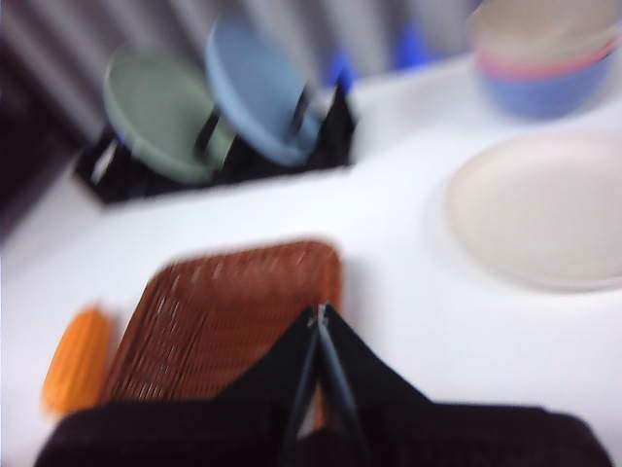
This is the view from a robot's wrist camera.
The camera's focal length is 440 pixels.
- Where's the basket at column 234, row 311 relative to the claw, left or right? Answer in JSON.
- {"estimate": "left"}
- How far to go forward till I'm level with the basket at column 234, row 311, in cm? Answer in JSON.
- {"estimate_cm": 27.8}
